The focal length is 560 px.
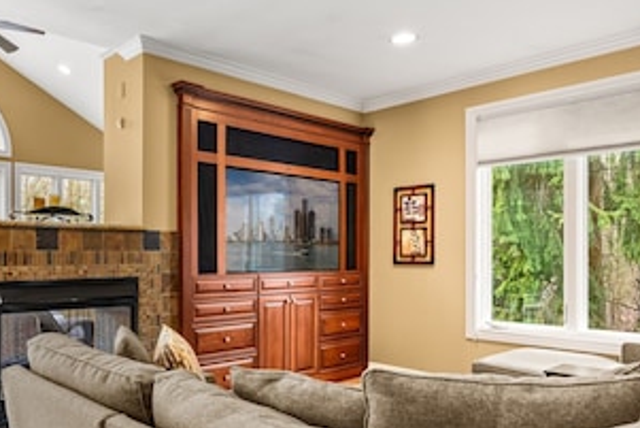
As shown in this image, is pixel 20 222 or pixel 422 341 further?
pixel 422 341

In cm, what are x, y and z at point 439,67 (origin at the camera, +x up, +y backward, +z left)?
(116, -487, -90)

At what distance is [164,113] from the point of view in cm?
407

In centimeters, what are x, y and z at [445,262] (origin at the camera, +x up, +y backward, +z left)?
(-45, -508, -103)

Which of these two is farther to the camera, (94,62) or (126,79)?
(94,62)

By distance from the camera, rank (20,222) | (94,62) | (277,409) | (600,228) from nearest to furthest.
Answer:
1. (277,409)
2. (20,222)
3. (600,228)
4. (94,62)

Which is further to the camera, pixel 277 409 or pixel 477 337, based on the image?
pixel 477 337

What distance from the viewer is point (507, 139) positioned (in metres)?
4.84

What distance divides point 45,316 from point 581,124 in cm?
400

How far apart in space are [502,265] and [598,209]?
791 mm

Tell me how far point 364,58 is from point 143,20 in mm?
1746

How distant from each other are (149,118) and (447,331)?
3.05 m

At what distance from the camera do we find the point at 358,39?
4.19 meters

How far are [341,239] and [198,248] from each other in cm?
165

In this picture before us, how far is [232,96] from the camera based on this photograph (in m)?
4.48

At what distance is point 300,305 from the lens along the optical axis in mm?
4938

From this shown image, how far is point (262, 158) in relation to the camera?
187 inches

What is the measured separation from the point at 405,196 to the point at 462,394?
165 inches

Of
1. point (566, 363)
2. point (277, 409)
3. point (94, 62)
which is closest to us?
point (277, 409)

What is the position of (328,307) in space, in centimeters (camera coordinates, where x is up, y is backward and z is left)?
(-88, -520, -4)

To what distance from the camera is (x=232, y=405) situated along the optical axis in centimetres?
131

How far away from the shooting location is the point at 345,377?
5.29 meters

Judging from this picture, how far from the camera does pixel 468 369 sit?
4.80 meters
